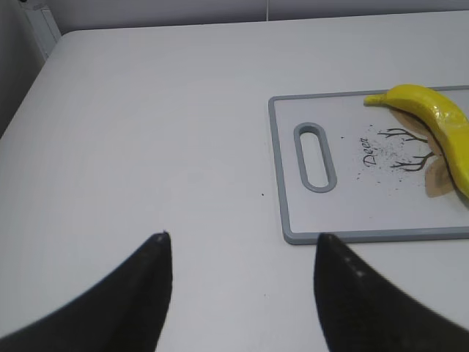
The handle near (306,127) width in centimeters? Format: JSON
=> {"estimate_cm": 4.0}
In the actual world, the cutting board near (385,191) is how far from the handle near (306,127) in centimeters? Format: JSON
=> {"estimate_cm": 12.5}
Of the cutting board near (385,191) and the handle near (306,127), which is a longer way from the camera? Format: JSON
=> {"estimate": "handle"}
